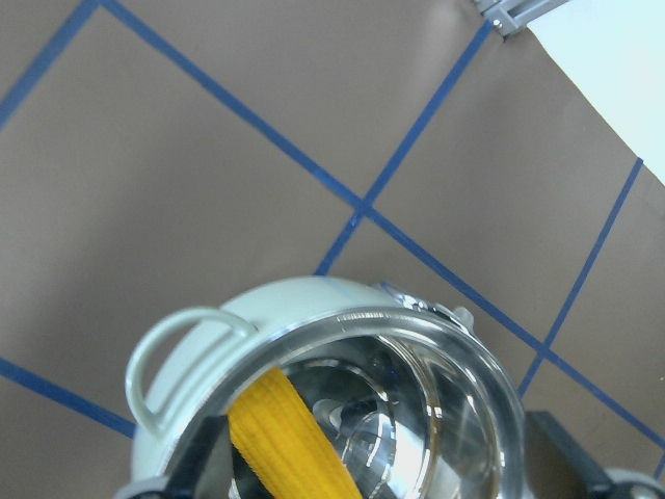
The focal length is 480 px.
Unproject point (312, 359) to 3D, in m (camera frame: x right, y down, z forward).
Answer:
(-0.018, 0.082, 0.357)

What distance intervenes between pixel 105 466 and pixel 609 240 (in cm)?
51.0

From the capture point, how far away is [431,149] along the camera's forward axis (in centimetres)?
42.6

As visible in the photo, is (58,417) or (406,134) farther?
(406,134)

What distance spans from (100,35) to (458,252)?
33.2cm

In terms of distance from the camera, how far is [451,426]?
0.348 metres

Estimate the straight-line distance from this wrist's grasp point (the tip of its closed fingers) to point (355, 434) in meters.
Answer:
0.228

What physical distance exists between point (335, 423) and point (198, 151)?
0.752 feet

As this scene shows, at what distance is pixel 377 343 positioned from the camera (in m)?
0.358

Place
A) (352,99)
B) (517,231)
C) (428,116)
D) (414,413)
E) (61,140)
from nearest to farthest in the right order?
(61,140), (414,413), (352,99), (428,116), (517,231)

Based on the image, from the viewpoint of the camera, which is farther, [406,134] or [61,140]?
[406,134]

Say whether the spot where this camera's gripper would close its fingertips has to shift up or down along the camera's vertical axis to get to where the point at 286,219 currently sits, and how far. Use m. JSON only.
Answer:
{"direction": "up", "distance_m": 0.081}

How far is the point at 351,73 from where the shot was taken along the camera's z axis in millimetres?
396

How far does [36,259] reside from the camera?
321 millimetres

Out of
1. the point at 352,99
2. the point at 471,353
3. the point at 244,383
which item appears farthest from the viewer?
the point at 352,99

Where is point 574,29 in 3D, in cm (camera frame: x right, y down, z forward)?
(22.4, -20.7, 45.2)

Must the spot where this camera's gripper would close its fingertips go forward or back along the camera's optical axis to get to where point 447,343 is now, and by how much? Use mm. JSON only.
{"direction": "forward", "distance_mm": 129}

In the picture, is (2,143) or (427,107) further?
(427,107)

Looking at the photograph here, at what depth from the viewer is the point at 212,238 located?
36.1 centimetres

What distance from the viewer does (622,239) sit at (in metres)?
0.515

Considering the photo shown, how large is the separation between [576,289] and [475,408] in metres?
0.240

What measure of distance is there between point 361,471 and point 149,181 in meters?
0.271

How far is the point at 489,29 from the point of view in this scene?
44.3 cm

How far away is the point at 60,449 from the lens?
0.331 meters

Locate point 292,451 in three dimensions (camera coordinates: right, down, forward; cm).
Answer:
(-2.7, 12.3, 29.1)

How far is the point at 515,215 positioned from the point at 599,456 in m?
0.283

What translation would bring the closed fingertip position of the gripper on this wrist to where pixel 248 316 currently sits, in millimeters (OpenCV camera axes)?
(-64, -19, 122)
